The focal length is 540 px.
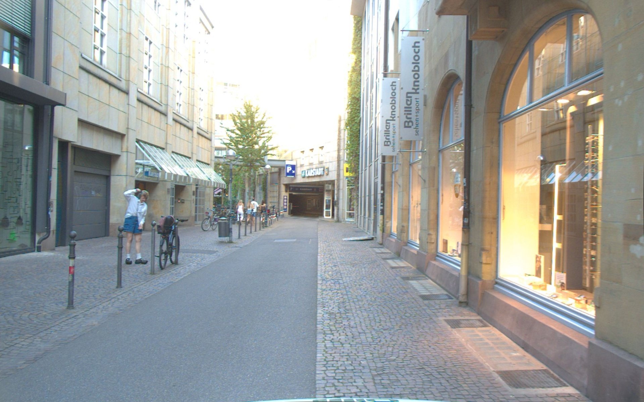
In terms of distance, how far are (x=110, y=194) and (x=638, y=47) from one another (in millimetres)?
20571

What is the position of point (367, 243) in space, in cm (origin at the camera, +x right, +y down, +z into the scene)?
(152, 162, 2025)

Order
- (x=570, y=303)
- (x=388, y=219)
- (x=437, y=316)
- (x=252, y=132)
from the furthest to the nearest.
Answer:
(x=252, y=132) → (x=388, y=219) → (x=437, y=316) → (x=570, y=303)

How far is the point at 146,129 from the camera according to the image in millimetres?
23578

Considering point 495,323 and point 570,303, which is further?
point 495,323

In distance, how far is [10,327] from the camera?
262 inches

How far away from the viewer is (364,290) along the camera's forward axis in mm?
9306

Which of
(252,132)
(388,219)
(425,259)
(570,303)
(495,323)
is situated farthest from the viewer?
(252,132)

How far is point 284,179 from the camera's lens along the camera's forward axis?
2203 inches

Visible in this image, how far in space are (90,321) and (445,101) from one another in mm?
7415

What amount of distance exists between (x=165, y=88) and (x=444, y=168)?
62.6 ft

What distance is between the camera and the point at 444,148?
36.3 feet

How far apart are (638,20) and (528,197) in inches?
149

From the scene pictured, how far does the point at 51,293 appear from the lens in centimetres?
882

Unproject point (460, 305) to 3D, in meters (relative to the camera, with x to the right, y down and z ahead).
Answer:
(1.95, 1.50, 7.93)

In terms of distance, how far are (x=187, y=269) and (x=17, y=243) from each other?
209 inches

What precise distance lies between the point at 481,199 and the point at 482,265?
88cm

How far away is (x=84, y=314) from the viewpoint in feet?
24.7

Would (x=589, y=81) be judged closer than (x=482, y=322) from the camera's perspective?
Yes

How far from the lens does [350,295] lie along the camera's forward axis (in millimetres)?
8829

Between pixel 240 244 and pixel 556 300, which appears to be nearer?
pixel 556 300

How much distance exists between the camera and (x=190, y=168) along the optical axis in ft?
95.5

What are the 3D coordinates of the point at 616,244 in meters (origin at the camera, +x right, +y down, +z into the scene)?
(2.18, 0.33, 4.07)
